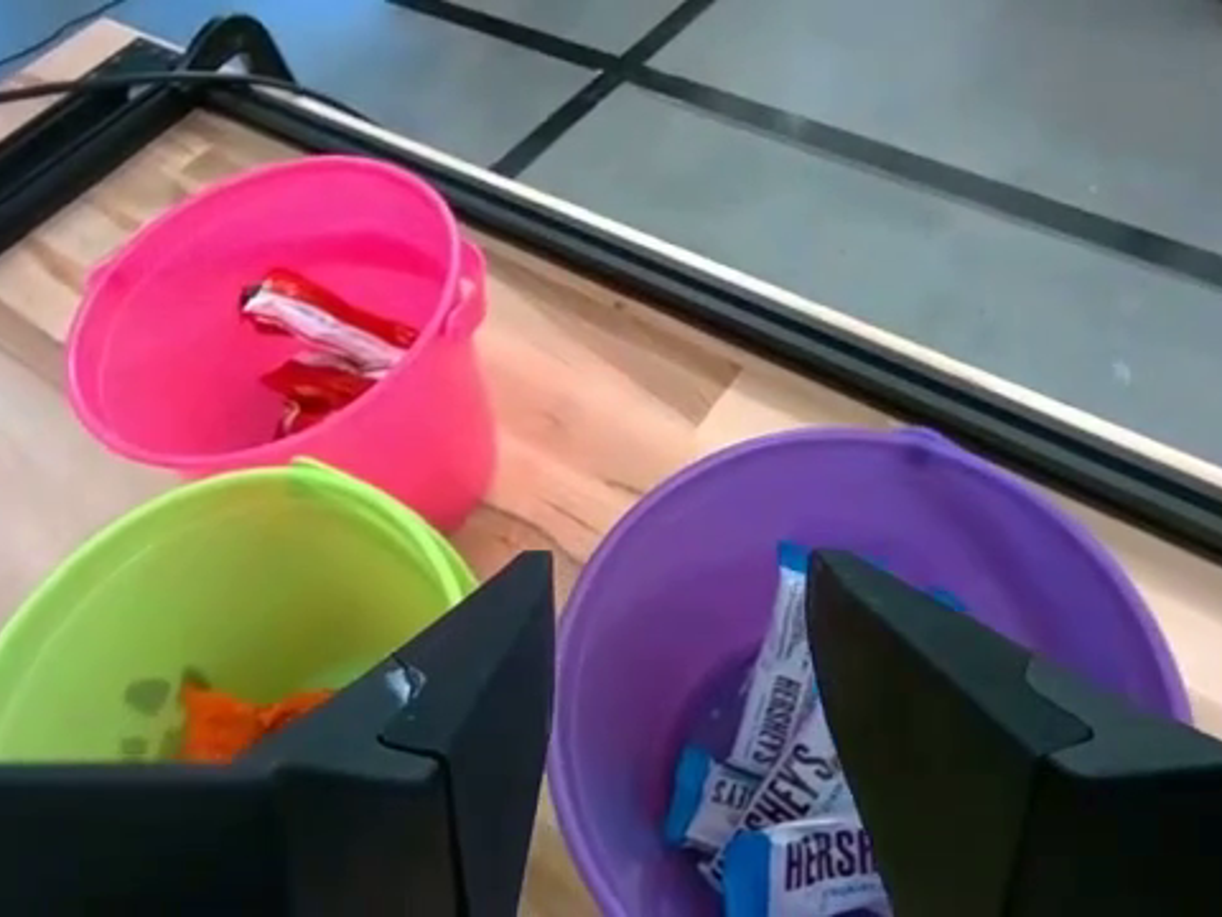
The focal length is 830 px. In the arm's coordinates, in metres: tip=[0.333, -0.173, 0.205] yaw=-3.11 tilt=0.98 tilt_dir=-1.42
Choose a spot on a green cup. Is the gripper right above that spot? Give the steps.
Green cup: at (276, 574)
Where the gripper would land: (760, 825)
Gap right in the image ~ -0.157 m
Gap up in the image ~ 0.081 m
Image right, in the arm's axes = (cos(yaw), sin(yaw)) = (cos(-3.11), sin(-3.11)) = (-1.000, -0.032)
Image up, in the arm's axes = (-sin(yaw), cos(yaw)) = (0.032, -1.000)
Move = gap right * image right + gap up * image up = -0.157 * (-1.000, -0.032) + 0.081 * (0.032, -1.000) = (0.160, -0.076) m
Goal = tip + move = (0.333, -0.173) + (0.160, -0.076) = (0.493, -0.249) m
Distance to move = sqrt(0.160**2 + (-0.076)**2) = 0.177 m
Lined up (within 0.02 m)? 0.177 >= 0.02, so no
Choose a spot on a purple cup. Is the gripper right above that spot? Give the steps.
Purple cup: at (887, 495)
Where the gripper would land: (760, 825)
Gap right in the image ~ 0.046 m
Gap up in the image ~ 0.082 m
Image right, in the arm's axes = (cos(yaw), sin(yaw)) = (cos(-3.11), sin(-3.11)) = (-1.000, -0.032)
Image up, in the arm's axes = (-sin(yaw), cos(yaw)) = (0.032, -1.000)
Move = gap right * image right + gap up * image up = 0.046 * (-1.000, -0.032) + 0.082 * (0.032, -1.000) = (-0.043, -0.083) m
Goal = tip + move = (0.333, -0.173) + (-0.043, -0.083) = (0.290, -0.256) m
Distance to move = sqrt((-0.043)**2 + (-0.083)**2) = 0.093 m
Lined up (within 0.02 m)? 0.093 >= 0.02, so no
